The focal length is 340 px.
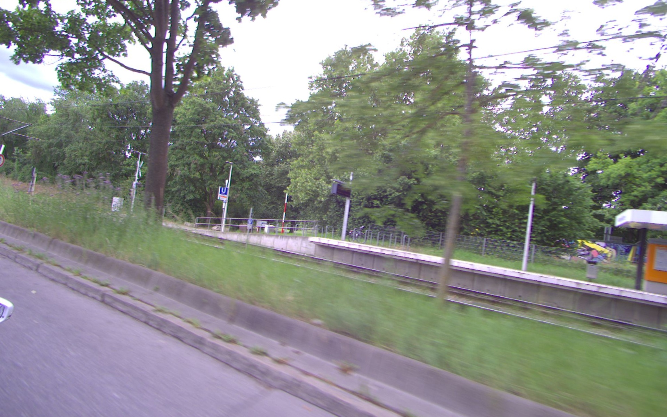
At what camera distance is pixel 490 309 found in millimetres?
10378

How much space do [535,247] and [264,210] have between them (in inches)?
1234

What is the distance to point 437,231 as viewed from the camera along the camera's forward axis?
2224 cm

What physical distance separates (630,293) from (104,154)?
46255mm

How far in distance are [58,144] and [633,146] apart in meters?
50.4

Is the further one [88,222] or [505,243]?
[505,243]

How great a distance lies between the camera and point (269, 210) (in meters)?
43.9

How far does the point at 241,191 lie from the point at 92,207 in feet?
104

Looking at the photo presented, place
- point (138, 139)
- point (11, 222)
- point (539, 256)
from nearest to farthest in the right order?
point (11, 222) → point (539, 256) → point (138, 139)

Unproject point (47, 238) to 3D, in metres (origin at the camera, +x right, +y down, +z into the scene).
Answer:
(-5.59, 0.39, 6.66)

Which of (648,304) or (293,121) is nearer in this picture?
(293,121)

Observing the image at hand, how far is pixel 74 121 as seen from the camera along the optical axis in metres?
40.6

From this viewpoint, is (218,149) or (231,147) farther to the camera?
(231,147)

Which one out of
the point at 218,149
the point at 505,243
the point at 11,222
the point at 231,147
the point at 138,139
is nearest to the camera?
the point at 11,222

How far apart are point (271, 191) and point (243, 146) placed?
14460mm

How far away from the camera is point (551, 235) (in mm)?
18901

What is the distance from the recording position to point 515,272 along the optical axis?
13522 millimetres

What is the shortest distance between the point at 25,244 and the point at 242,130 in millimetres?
27737

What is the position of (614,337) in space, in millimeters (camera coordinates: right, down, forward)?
(7490, 3103, 9201)

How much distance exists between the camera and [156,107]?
910 centimetres

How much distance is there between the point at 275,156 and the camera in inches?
1787

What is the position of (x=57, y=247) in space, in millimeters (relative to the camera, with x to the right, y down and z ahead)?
(-5131, 526, 6331)

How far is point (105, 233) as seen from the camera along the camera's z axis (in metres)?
6.22
